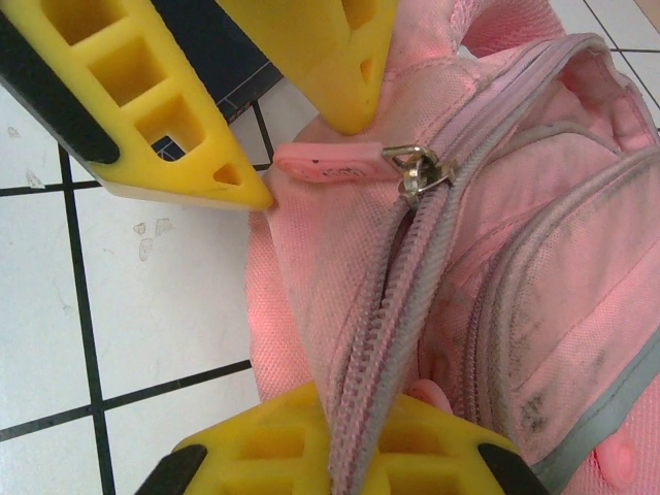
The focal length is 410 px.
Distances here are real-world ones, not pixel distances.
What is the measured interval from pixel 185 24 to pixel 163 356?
18.8 centimetres

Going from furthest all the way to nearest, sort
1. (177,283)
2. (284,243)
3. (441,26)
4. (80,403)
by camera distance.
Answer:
(177,283), (80,403), (441,26), (284,243)

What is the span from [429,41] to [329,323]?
0.088m

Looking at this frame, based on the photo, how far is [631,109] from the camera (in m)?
0.187

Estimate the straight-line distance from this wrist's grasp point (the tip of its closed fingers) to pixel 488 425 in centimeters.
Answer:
3.6

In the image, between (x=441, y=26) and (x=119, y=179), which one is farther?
(x=441, y=26)

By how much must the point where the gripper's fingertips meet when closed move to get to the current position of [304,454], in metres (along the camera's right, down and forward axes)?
(-0.006, -0.004, -0.032)

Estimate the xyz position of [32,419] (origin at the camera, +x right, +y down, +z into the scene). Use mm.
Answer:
(-109, 61, 148)

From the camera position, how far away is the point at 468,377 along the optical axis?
0.101m

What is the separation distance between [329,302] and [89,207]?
15.7 cm

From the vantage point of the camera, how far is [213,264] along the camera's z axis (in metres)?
0.192

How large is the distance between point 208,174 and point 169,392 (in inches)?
4.59

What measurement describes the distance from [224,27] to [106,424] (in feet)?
0.727

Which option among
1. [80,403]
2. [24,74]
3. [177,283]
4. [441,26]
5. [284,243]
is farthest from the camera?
[177,283]

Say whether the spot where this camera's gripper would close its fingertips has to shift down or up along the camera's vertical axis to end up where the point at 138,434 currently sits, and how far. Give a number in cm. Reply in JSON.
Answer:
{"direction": "down", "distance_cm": 3.6}

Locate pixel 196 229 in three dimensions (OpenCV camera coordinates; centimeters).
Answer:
(-6.4, -1.1, 19.6)

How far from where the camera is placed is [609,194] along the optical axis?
13.8 cm

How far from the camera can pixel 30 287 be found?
0.539 ft

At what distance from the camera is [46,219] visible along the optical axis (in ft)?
0.580

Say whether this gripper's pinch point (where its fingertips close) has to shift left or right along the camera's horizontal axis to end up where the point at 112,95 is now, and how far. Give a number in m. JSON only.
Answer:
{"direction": "left", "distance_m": 0.043}

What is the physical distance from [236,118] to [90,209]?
9.2 cm

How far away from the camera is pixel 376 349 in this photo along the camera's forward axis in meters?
0.062

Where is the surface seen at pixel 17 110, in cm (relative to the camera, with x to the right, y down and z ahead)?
(-14.9, -6.7, 19.2)

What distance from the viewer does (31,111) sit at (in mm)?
66

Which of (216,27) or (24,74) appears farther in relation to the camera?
(216,27)

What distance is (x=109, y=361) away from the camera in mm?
163

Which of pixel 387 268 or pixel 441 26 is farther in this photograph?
pixel 441 26
